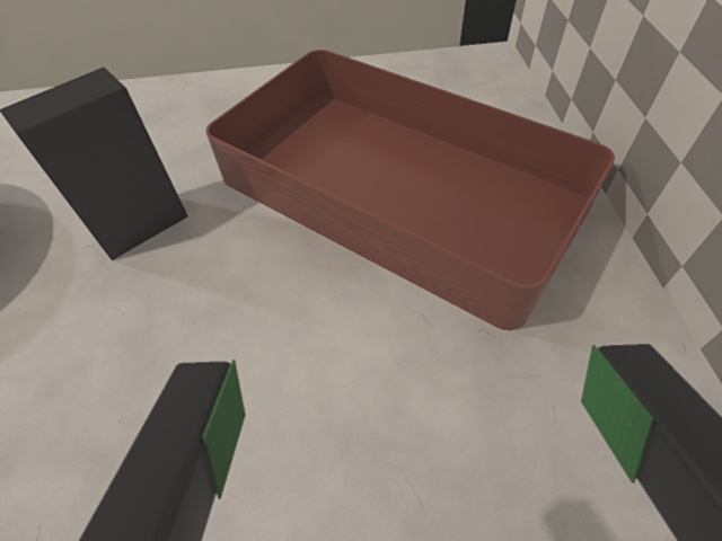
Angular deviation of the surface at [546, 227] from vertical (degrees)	90 degrees
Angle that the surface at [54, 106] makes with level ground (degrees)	0 degrees
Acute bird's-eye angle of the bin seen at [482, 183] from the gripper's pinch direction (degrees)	37 degrees
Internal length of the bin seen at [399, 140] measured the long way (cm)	28.5 cm
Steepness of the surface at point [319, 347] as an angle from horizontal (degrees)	0 degrees
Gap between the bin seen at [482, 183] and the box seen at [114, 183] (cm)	4.4 cm
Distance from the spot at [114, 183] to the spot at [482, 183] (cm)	28.9 cm
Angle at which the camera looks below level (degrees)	53 degrees
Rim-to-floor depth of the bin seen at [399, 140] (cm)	4.9 cm
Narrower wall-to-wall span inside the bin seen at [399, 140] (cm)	15.2 cm
